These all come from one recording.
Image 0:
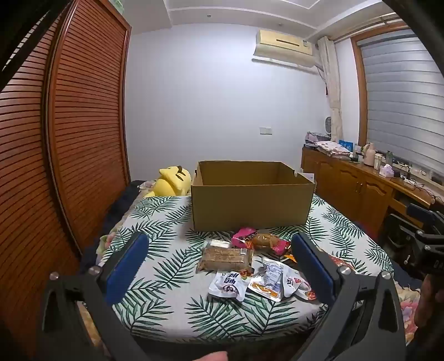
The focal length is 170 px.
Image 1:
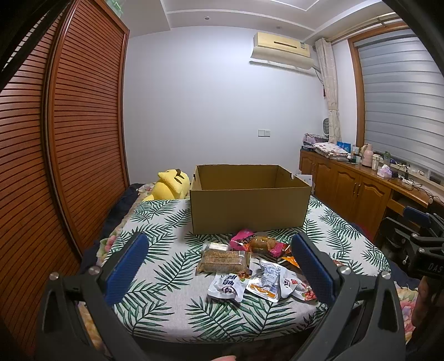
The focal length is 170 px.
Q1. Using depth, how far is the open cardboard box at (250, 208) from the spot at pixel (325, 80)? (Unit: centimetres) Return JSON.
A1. {"estimate_cm": 234.4}

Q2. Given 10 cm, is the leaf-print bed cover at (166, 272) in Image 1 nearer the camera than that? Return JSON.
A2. {"estimate": false}

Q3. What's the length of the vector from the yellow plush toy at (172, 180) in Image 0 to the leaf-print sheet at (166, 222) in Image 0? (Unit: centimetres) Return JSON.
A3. {"estimate_cm": 63.2}

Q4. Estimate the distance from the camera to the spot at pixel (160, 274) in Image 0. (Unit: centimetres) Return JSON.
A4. {"estimate_cm": 27.0}

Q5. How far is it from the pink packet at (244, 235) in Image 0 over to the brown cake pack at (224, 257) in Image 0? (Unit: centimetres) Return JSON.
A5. {"estimate_cm": 7.7}

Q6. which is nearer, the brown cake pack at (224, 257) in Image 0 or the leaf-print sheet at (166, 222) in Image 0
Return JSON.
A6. {"estimate": "brown cake pack"}

